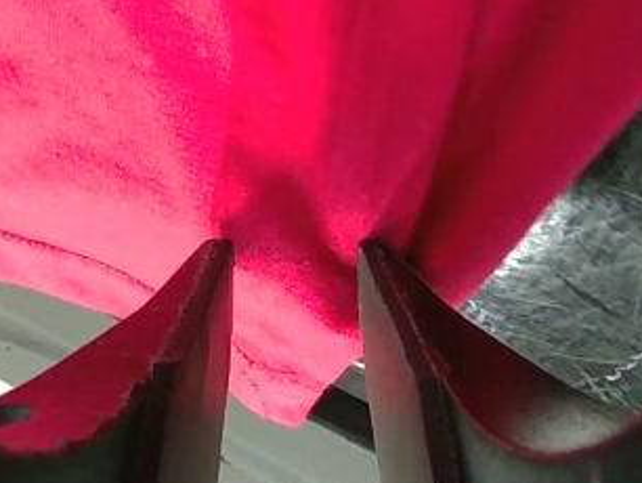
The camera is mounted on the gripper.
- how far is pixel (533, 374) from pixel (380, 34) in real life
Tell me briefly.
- The straight-line distance between pixel (380, 34) and pixel (533, 374) is 45 mm.
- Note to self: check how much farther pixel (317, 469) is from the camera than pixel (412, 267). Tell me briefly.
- Behind pixel (412, 267), at a greater camera distance, sits pixel (317, 469), by 116 mm.
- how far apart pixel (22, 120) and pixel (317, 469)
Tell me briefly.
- The vector from pixel (22, 120) to pixel (317, 469) has a length of 149 mm.
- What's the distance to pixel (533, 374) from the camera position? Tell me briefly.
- The depth of pixel (533, 374) is 89 mm.
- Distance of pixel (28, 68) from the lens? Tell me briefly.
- The depth of pixel (28, 68) is 138 mm.
